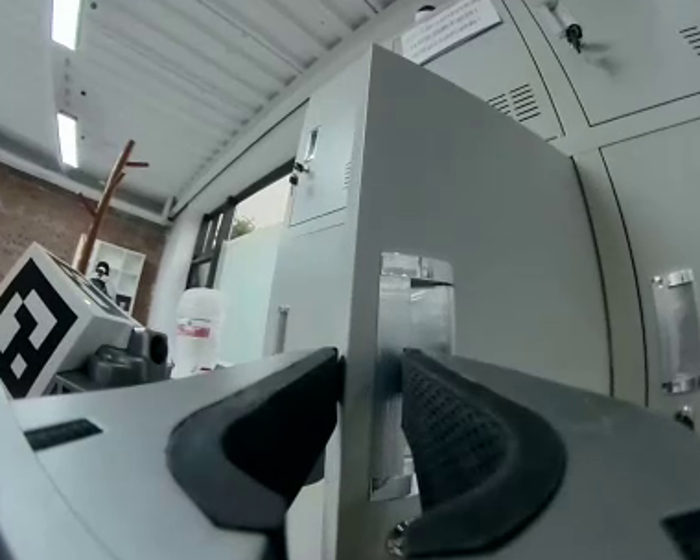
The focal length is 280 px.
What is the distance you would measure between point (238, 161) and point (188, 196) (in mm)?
1528

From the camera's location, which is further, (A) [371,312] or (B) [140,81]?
(B) [140,81]

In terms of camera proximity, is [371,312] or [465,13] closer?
[371,312]

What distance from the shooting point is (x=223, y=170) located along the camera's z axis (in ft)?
8.982

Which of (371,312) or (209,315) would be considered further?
(209,315)

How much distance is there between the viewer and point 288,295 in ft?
1.849

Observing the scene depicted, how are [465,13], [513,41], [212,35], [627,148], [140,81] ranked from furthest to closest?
[140,81], [212,35], [465,13], [513,41], [627,148]

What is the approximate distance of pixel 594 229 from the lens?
21.5cm

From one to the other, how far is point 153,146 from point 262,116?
168.1 centimetres

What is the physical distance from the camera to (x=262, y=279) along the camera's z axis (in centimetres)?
226.1

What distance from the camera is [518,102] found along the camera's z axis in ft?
0.913

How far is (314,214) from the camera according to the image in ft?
1.836

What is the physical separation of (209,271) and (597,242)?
11.178 ft

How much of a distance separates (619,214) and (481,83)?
0.906 ft

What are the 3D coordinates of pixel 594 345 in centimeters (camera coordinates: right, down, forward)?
(19.2, 6.3, 18.1)

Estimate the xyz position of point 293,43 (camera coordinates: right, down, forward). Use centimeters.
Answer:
(-41.0, -153.6, 140.5)

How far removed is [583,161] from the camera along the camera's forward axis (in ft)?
0.729

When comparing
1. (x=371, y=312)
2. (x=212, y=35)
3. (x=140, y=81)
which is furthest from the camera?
(x=140, y=81)

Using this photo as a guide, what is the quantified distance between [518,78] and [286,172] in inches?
94.32

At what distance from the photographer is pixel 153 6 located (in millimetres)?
1048

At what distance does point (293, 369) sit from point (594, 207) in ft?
0.995

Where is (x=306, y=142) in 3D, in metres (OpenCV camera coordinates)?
(-0.118, -0.351, 0.659)

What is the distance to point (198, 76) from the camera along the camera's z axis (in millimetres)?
1679
